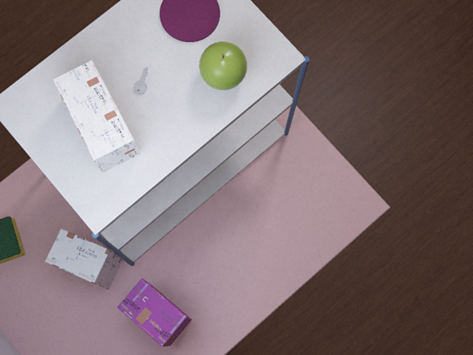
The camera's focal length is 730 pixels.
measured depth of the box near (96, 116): 3 feet
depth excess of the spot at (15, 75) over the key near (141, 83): 4 feet
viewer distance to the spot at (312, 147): 5 feet
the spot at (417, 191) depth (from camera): 8 feet
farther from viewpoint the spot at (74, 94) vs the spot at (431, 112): the spot at (431, 112)
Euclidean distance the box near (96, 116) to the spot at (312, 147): 2 feet
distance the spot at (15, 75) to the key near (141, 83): 5 feet
